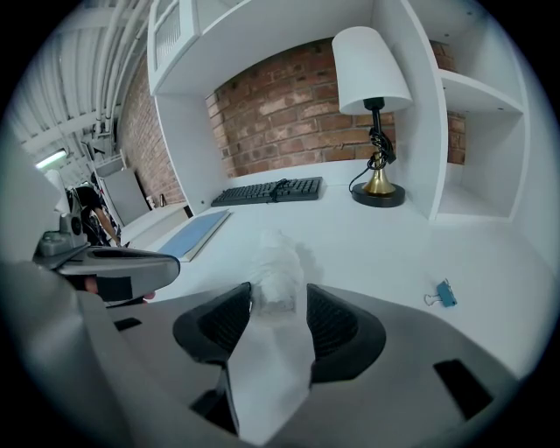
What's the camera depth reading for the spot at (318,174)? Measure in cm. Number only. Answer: 42.5
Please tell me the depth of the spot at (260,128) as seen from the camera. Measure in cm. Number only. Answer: 49.0
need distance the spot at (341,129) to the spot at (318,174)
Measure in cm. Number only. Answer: 18.3
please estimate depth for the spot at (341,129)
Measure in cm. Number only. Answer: 38.1
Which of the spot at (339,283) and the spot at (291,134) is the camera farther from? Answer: spot at (291,134)
